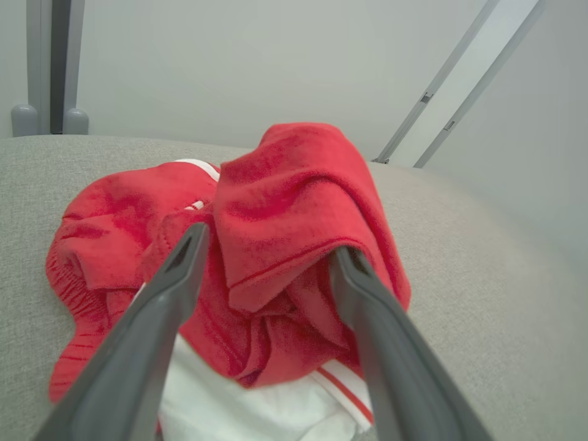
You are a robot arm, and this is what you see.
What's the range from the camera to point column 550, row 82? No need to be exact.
~85 centimeters

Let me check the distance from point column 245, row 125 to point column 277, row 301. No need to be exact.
~70 centimeters

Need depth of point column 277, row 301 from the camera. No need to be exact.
~12 centimeters

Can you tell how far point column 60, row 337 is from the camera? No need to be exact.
~15 centimeters

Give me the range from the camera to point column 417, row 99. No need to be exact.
~110 centimeters

